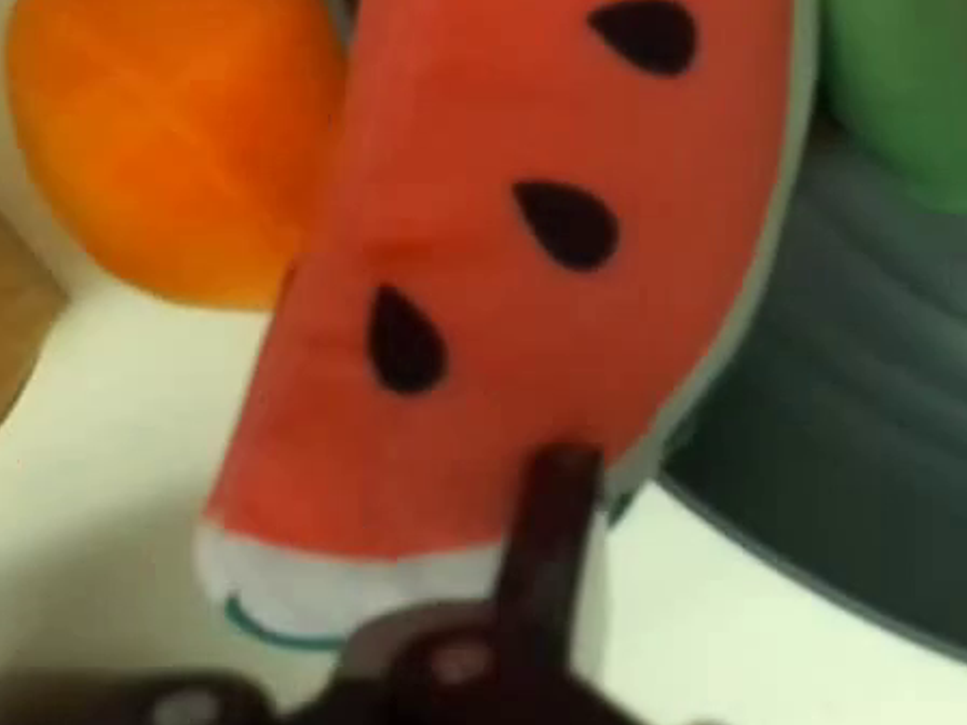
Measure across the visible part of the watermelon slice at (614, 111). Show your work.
Physical size ≈ 4.9 cm
Edges: (347, 57), (800, 149)
Size in the image = √((800 − 347)² + (149 − 57)²) = 462 px
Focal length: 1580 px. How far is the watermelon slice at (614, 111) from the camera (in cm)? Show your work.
Distance = focal length × physical size ÷ size in the image = 1580 × 4.9 ÷ 462 = 16.8 cm
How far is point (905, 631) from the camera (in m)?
0.211
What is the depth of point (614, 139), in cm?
16.0
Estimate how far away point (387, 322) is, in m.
0.155
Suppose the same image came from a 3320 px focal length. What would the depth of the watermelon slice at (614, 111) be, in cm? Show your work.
Distance = focal length × physical size ÷ size in the image = 3320 × 4.9 ÷ 462 = 35.2 cm
